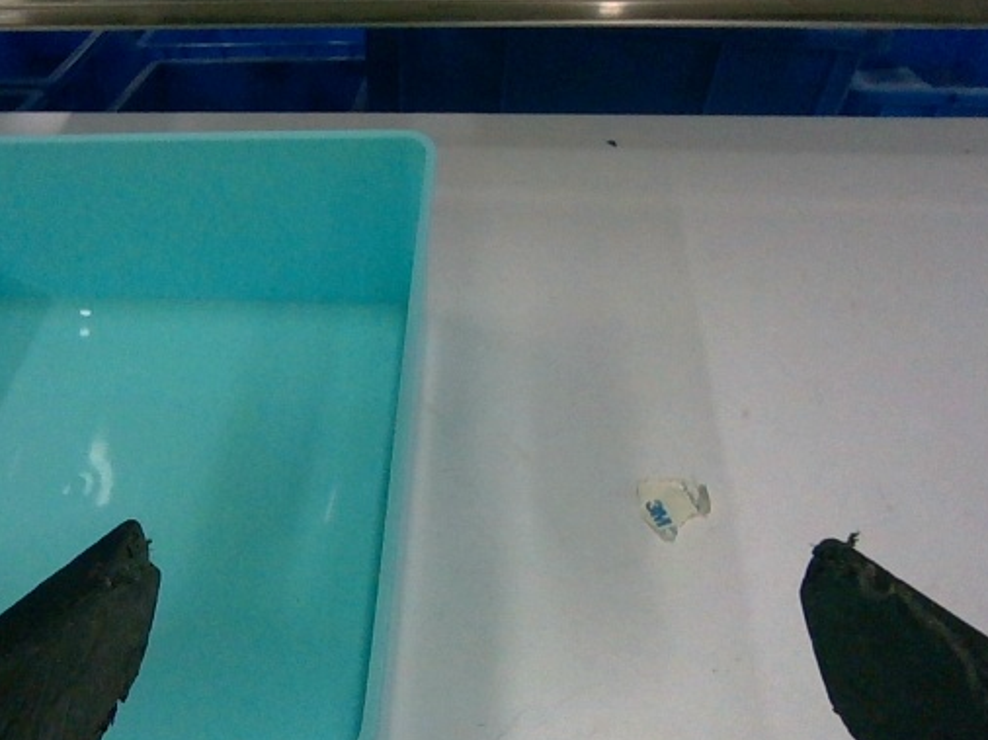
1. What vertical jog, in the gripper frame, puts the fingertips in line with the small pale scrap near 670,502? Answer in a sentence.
Move the gripper 13.5cm down.
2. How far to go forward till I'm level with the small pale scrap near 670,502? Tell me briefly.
17.5cm ahead.
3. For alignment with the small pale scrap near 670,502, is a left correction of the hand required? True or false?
False.
